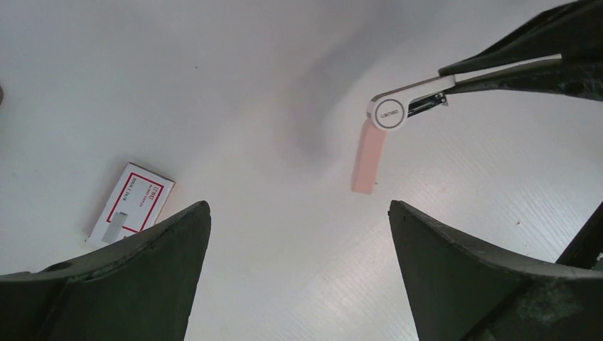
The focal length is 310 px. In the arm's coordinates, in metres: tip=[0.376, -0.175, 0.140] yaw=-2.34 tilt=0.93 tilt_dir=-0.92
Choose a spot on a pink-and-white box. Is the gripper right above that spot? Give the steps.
Pink-and-white box: at (143, 188)
Where the gripper would land: (272, 197)
Error right in the picture ≈ -0.104 m
Error up in the picture ≈ 0.009 m
Picture right, in the arm's axes = (cos(yaw), sin(yaw)) = (cos(-2.34), sin(-2.34)) = (-0.696, -0.718)
Picture up, in the arm's axes = (-sin(yaw), cos(yaw)) = (0.718, -0.696)
Move = error right × picture right + error up × picture up = -0.104 × (-0.696, -0.718) + 0.009 × (0.718, -0.696) = (0.079, 0.068) m
Target = tip + move = (0.376, -0.175) + (0.079, 0.068) = (0.455, -0.107) m
Distance to move = √(0.079² + 0.068²) = 0.104 m
Lined up (within 0.02 m)? 0.104 ≥ 0.02, so no
